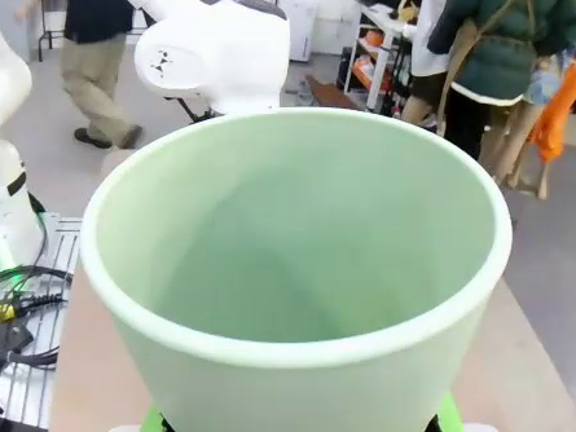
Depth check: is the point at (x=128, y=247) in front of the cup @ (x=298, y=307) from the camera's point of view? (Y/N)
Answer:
Y
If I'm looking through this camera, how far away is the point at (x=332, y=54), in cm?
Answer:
In this image, the depth of the point at (x=332, y=54) is roughly 383 cm.
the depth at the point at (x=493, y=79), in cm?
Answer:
The point at (x=493, y=79) appears at a camera distance of 162 cm.
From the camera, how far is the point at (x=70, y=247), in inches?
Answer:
The range from the camera to the point at (x=70, y=247) is 35 in.
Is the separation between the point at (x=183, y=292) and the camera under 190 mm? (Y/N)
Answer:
Y
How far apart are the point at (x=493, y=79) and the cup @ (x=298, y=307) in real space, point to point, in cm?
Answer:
The point at (x=493, y=79) and the cup @ (x=298, y=307) sit about 176 cm from each other.
